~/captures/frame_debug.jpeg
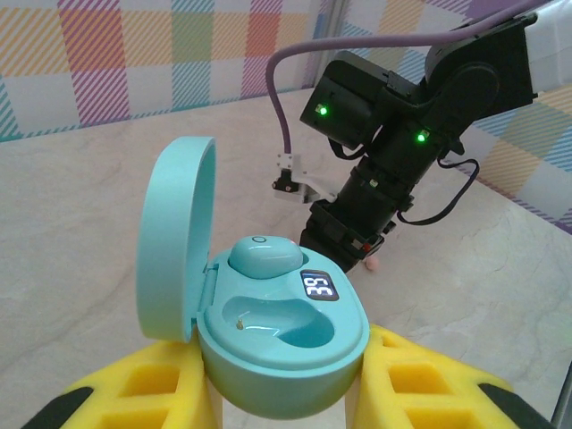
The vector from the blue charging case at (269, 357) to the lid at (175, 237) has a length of 2.9 cm.
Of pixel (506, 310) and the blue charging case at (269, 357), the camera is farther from pixel (506, 310).
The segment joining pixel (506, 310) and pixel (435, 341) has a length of 13.2 cm.
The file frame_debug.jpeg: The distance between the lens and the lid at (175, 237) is 5.5 cm.
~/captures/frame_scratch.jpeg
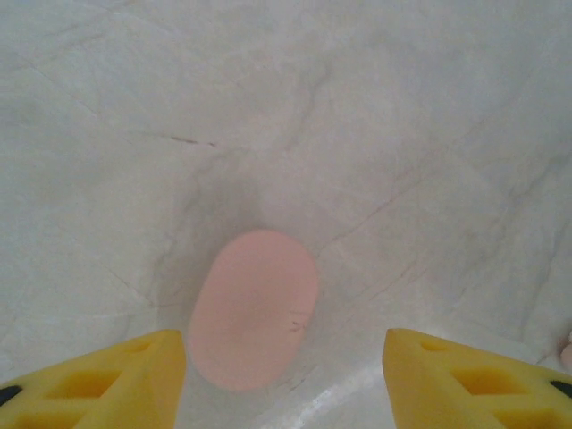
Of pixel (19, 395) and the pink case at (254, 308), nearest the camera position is pixel (19, 395).
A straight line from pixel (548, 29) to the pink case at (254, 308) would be 19.1 cm long.
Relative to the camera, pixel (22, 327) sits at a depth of 13.6 cm.
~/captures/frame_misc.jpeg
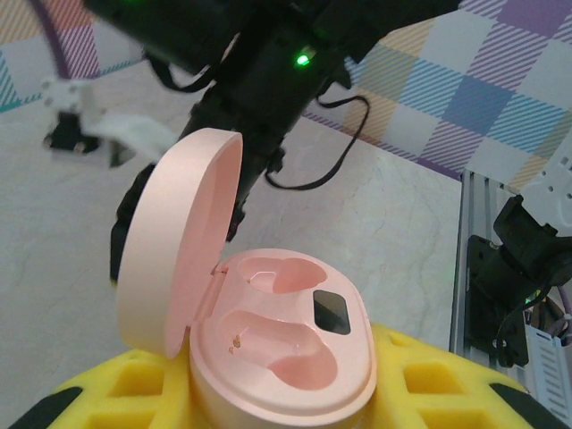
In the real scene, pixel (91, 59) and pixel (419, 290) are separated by 71.9 cm, point to point.
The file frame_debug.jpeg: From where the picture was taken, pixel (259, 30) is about 74.9 cm away.
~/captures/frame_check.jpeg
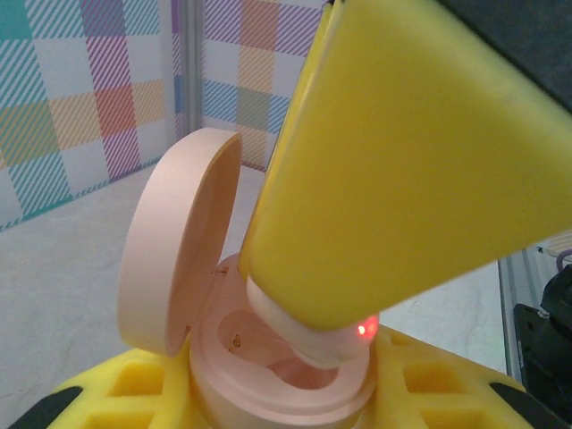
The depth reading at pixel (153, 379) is 7.4 cm.
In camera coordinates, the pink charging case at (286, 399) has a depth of 6.7 cm.
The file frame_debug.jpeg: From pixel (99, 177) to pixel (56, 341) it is 24.9 cm.
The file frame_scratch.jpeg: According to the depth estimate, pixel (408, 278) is 16.1 cm from the camera.
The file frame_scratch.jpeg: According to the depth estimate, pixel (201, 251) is 14.6 cm from the camera.
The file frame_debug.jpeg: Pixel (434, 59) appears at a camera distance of 26.5 cm.
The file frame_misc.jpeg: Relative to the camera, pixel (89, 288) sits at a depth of 35.7 cm.
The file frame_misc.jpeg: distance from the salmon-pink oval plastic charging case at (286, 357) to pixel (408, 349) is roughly 2.6 cm
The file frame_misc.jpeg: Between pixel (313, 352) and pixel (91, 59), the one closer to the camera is pixel (313, 352).
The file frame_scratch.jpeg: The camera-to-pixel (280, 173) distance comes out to 15.0 cm.
